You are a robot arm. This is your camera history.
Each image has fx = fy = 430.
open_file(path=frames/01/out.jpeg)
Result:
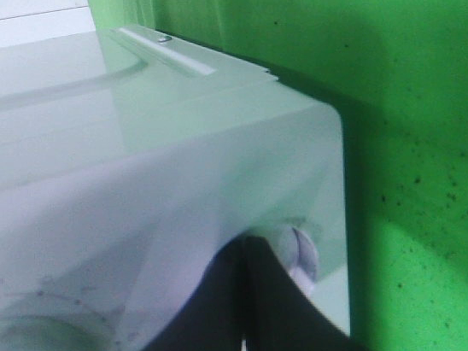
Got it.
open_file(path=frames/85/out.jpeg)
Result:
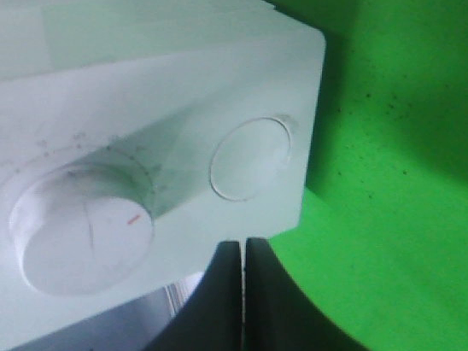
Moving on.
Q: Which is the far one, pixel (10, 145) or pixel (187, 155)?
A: pixel (187, 155)
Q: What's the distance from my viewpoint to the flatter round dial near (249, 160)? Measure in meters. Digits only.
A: 0.148
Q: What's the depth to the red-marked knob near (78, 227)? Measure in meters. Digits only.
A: 0.113
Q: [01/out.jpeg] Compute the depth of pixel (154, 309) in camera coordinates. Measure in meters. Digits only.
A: 0.104
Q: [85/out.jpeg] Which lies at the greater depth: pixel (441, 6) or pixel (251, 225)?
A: pixel (251, 225)
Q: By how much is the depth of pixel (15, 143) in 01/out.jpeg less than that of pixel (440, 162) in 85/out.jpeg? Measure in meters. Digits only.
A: 0.027
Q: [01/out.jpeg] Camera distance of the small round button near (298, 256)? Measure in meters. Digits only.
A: 0.116
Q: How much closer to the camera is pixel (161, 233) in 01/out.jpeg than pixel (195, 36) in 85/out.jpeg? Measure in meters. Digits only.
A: 0.033
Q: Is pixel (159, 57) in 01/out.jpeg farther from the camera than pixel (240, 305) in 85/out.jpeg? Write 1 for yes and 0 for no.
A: 1
